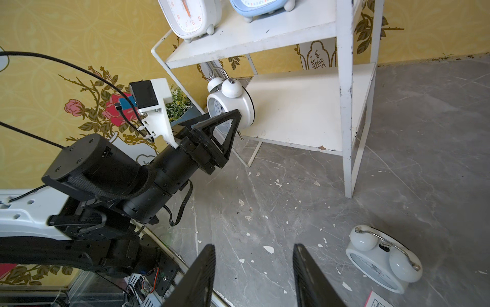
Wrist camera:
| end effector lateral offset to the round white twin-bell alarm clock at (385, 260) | Right 0.186 meters. |
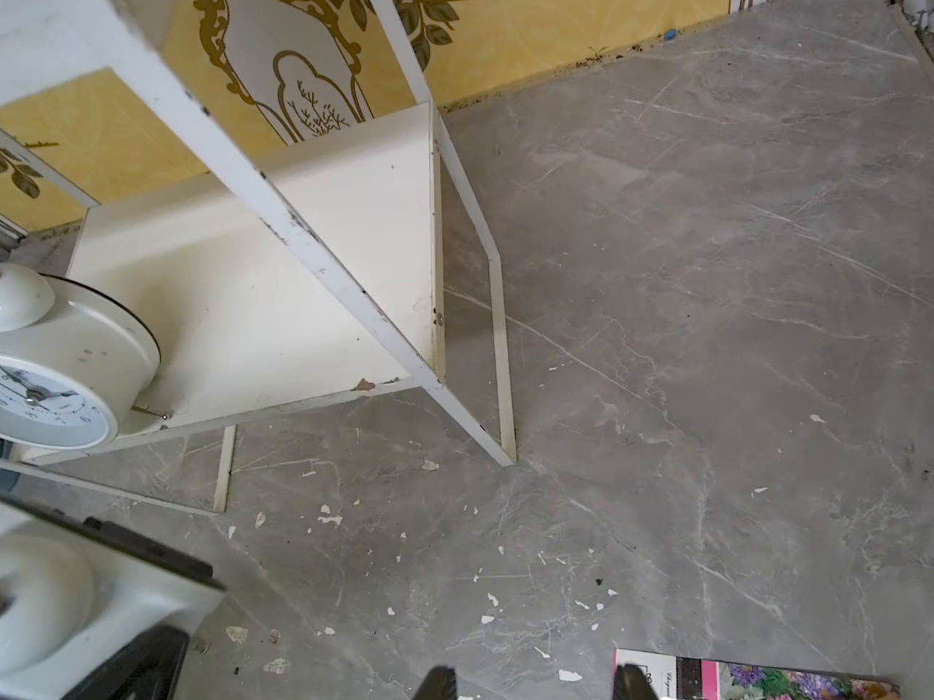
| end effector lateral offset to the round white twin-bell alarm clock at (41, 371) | Left 0.229 meters. |
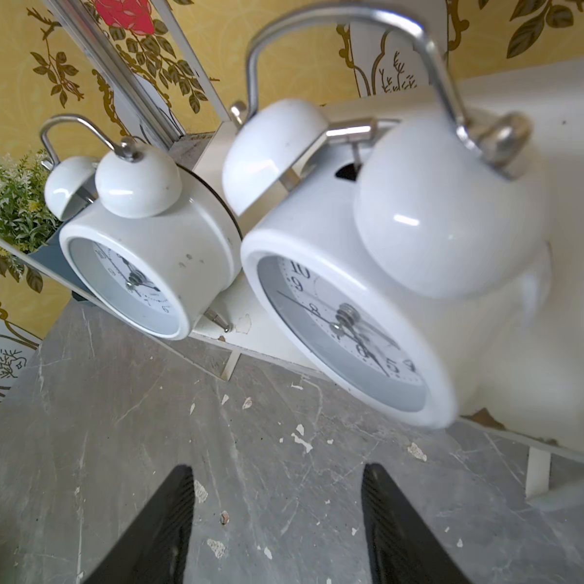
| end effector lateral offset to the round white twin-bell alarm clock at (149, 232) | Left 0.056 meters. |
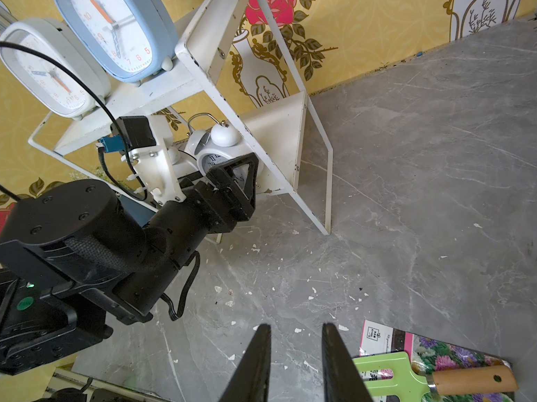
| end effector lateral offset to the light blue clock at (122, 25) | Left 0.165 meters. |
